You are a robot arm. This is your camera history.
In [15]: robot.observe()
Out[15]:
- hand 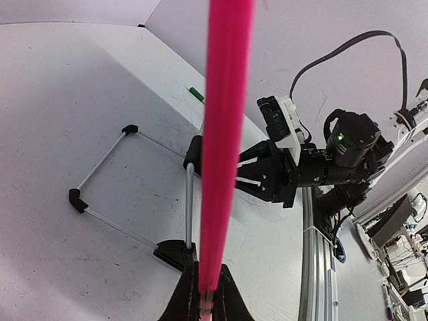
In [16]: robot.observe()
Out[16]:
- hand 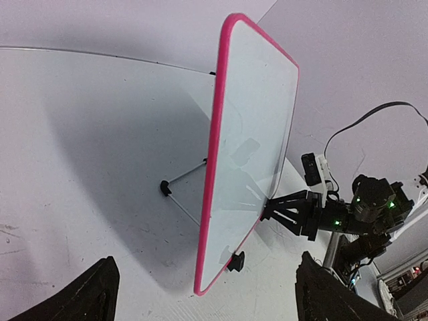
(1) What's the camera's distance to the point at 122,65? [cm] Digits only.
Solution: 49.7
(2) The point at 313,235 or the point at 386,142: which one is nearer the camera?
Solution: point at 313,235
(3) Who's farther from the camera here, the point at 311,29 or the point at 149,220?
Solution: point at 311,29
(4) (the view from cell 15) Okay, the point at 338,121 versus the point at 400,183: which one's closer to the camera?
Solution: point at 338,121
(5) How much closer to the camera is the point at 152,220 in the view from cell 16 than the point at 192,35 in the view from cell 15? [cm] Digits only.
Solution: 37.9
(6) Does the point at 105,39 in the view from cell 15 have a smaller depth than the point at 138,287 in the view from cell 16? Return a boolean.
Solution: False
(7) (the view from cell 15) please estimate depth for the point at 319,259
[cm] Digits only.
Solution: 39.3
